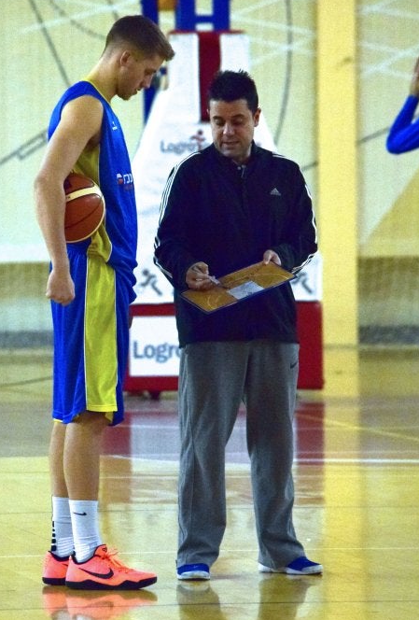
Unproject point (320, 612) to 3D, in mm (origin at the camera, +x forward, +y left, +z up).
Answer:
(7273, -309, -843)

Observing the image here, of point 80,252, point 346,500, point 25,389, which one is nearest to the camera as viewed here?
point 80,252

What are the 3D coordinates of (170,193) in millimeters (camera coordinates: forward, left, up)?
(8297, 124, 369)

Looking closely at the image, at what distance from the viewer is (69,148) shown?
25.2ft

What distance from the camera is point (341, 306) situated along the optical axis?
32126 millimetres

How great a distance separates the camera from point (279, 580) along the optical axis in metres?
8.16

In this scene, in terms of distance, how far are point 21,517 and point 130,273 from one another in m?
2.53

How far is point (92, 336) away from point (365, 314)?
2475 cm

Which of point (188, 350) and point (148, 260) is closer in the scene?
point (188, 350)

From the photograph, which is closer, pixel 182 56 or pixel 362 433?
pixel 362 433

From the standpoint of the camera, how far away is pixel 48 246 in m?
7.67

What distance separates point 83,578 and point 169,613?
0.70 metres

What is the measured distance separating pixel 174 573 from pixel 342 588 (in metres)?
0.70

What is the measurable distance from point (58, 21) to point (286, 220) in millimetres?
23399

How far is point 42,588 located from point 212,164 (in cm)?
145

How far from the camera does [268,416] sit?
27.3 feet

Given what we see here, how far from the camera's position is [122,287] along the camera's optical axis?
798 cm

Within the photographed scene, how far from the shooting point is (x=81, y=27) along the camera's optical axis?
31.6 meters

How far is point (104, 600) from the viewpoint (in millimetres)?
7640

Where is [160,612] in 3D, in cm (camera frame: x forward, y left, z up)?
(730, 14, -85)

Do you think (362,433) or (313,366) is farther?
(313,366)

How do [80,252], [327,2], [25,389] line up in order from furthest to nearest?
[327,2] > [25,389] > [80,252]

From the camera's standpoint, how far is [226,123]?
26.9 ft
